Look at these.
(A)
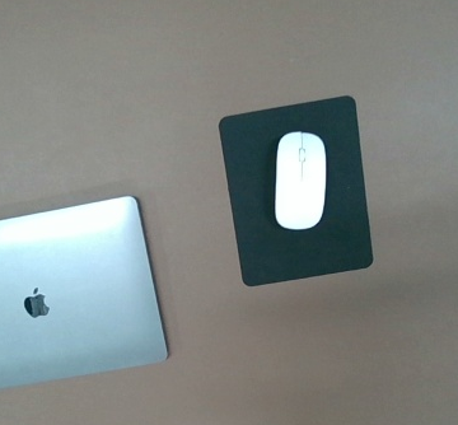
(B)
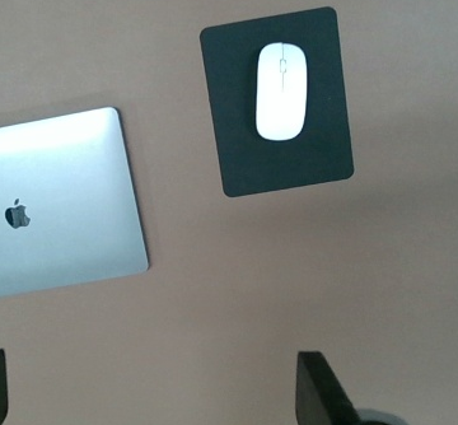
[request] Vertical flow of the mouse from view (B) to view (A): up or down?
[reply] Down
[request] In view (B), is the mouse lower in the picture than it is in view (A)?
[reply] No
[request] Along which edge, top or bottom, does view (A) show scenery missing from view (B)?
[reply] Top
